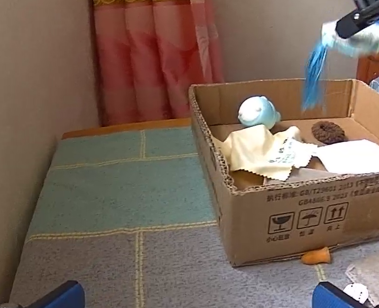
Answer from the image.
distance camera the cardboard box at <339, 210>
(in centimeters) Around 25.7 cm.
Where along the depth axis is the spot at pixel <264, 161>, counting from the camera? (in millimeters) Its depth is about 352 mm.
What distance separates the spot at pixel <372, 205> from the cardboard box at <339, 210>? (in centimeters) They're about 3.3 cm apart.
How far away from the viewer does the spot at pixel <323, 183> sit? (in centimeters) It's 24.1 cm away.
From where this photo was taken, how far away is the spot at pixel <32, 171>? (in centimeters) Its depth is about 38.1 cm.
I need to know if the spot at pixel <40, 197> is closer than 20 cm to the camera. No
